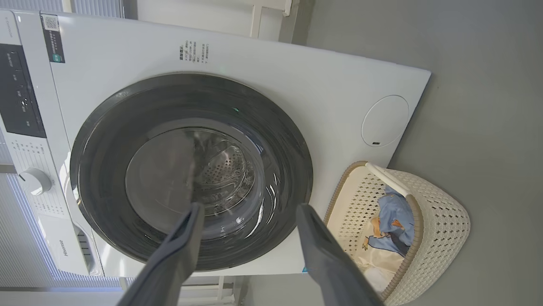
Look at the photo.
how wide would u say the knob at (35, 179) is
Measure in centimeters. 4.5
